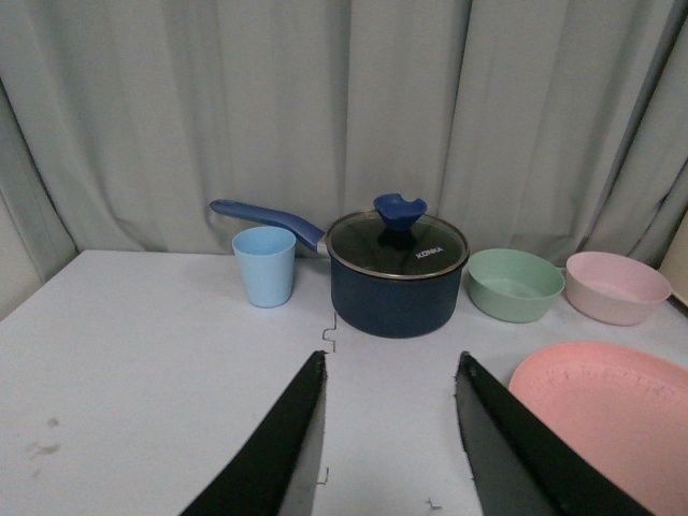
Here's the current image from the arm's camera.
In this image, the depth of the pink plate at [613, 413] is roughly 40.0 cm.
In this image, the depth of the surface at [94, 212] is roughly 60.9 cm.
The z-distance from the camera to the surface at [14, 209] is 53.6 cm.
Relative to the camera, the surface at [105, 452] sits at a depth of 37.2 cm.
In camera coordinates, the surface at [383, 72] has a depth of 47.9 cm.
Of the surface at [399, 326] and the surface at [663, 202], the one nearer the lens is the surface at [399, 326].
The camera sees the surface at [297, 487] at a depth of 7.0 cm.
